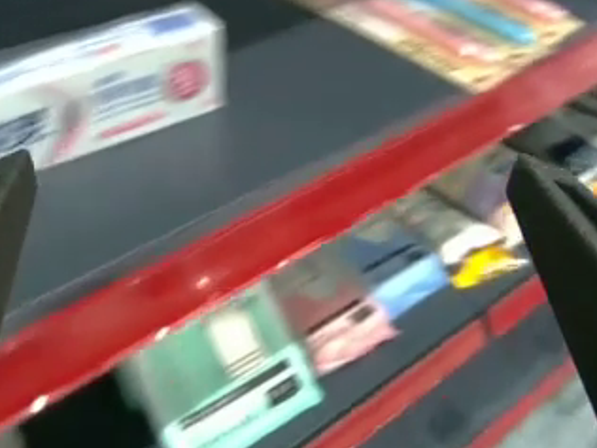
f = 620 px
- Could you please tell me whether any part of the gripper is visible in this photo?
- Yes, at both sides.
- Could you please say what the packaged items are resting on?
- Dark shelves with red edges.
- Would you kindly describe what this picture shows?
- A blurry, tilted view shows dark shelves with red edges, holding a mostly white box on the upper shelf and a row of colourful packages below, with dark gripper fingers at the sides.
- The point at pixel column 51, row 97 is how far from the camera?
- 33.0 cm, roughly.
